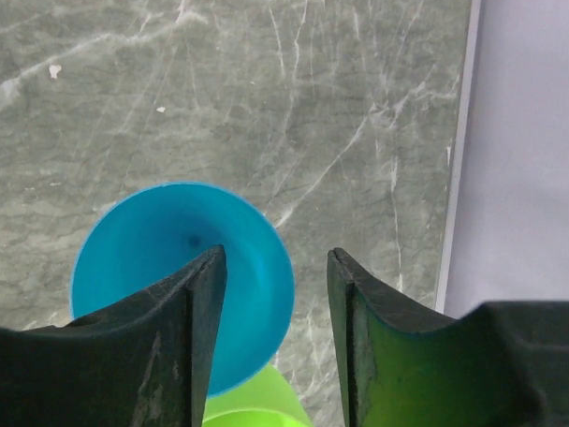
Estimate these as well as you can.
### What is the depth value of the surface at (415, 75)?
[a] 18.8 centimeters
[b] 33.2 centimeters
[b] 33.2 centimeters

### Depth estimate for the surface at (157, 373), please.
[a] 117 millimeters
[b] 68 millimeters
[b] 68 millimeters

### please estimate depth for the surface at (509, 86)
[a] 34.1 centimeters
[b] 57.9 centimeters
[a] 34.1 centimeters

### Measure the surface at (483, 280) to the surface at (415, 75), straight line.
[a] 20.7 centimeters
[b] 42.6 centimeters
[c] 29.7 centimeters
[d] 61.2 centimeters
[a] 20.7 centimeters

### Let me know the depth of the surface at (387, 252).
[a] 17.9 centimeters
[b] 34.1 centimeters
[b] 34.1 centimeters

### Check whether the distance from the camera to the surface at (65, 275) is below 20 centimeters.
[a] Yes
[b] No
[b] No

